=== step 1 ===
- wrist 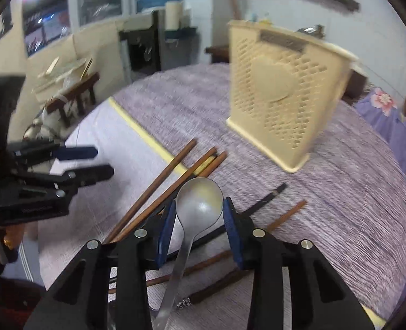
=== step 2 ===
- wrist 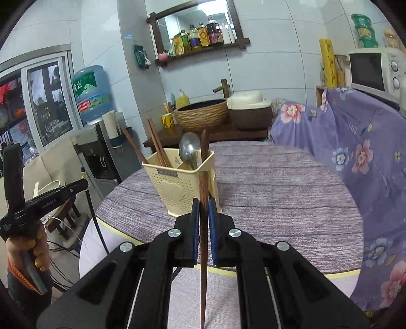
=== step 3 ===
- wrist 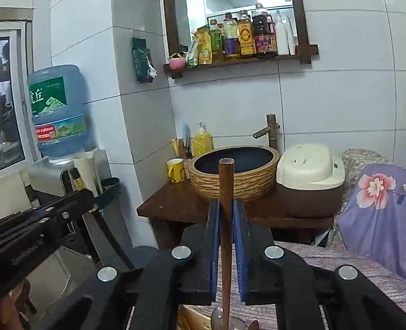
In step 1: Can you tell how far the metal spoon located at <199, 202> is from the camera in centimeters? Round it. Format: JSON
{"estimate_cm": 12}

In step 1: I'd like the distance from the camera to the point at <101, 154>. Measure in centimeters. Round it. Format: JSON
{"estimate_cm": 21}

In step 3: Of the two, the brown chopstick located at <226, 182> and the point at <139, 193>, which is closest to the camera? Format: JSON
{"estimate": "brown chopstick located at <226, 182>"}

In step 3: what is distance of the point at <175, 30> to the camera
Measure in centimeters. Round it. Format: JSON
{"estimate_cm": 113}

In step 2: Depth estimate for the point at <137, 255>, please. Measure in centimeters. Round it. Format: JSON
{"estimate_cm": 6}

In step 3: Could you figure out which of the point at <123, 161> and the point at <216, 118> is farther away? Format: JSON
{"estimate": "point at <216, 118>"}

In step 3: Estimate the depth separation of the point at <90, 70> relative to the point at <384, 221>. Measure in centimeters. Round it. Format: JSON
{"estimate_cm": 35}

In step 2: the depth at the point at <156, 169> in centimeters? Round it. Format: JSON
{"estimate_cm": 29}

